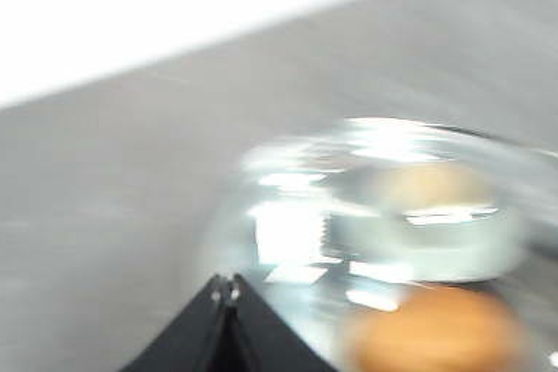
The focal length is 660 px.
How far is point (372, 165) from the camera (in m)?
0.43
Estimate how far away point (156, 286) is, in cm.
53.8
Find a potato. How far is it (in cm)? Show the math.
Location: (437, 347)
Edges: (346, 350), (522, 350)
Span in pixels = 522 - 346 = 176 px
Real span ≈ 10.2 cm
Depth = focal length × real span / span in pixels = 660 × 10.2 / 176 = 38.2 cm
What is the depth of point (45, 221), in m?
0.61
